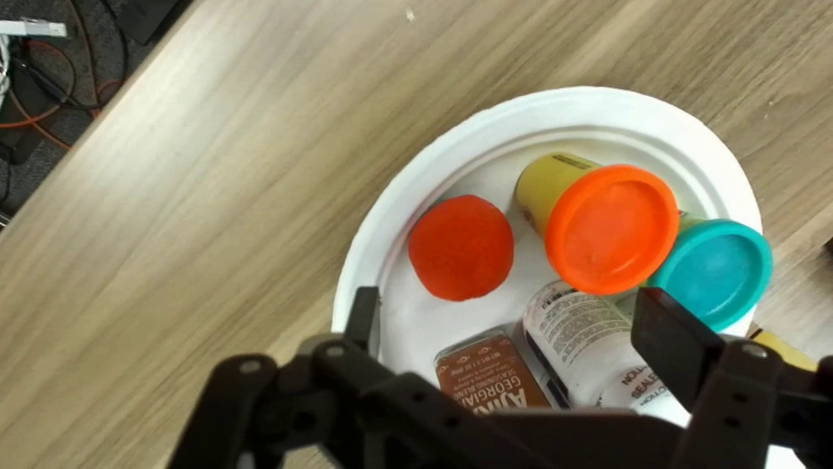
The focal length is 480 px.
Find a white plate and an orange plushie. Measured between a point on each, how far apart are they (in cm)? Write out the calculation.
White plate: at (417, 320), depth: about 24.1 cm
Orange plushie: at (461, 248), depth: about 19.9 cm
Offset across the image: about 4.1 cm
Depth offset = 24.1 - 19.9 = 4.2 cm
Distance = sqrt(offset across the image^2 + depth offset^2) = sqrt(4.1^2 + 4.2^2) = 5.9 cm
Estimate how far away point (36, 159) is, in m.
1.187
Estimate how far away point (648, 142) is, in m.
0.211
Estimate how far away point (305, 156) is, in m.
0.206
